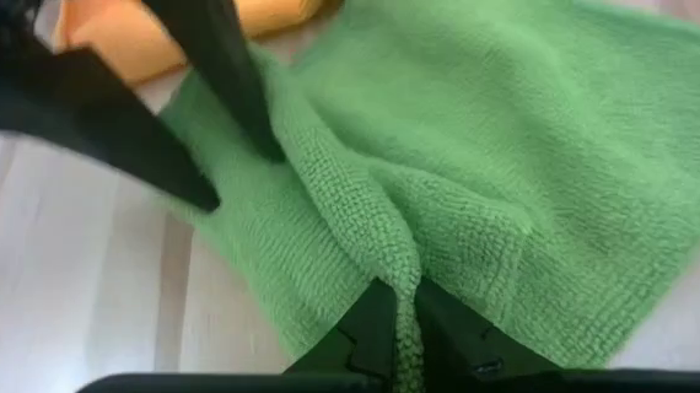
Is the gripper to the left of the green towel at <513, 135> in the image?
yes
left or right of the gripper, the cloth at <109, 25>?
left
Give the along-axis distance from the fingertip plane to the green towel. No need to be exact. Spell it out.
four centimetres
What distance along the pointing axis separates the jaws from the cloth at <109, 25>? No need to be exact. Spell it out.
eleven centimetres
